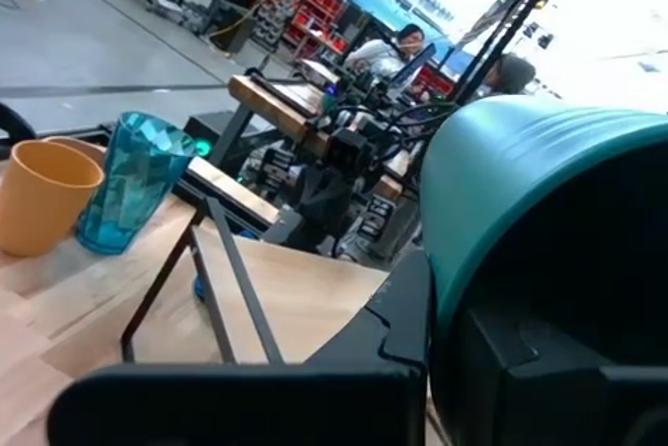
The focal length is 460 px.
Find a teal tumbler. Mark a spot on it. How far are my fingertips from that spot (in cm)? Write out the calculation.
Where the fingertips would meet: pixel (440, 275), depth ≈ 11.0 cm
Teal tumbler: pixel (150, 150), depth ≈ 50.1 cm
Ahead = object depth - fingertip depth = 50.1 - 11.0 = 39.1 cm
Right of the fingertips ≈ -28.2 cm
Down from the fingertips ≈ -6.8 cm
Total distance = √(ahead² + right² + down²) = √(39.1² + (-28.2)² + (-6.8)²) = 48.7 cm
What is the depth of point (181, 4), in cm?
534.7
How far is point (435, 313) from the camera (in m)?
0.086
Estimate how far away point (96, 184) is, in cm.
47.3
